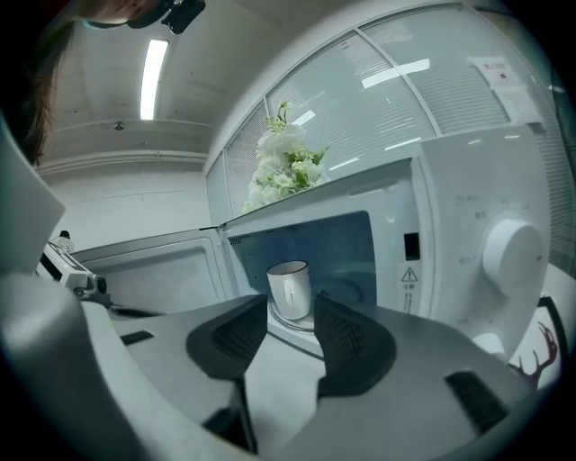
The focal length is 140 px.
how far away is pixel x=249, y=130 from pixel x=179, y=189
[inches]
79.7 inches.
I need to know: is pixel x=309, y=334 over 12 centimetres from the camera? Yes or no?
Yes.
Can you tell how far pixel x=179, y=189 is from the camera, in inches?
89.6 inches.
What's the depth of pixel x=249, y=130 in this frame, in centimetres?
134.6 centimetres.
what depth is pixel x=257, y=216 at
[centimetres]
20.4 centimetres.
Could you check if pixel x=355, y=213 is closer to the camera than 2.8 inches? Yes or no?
No.
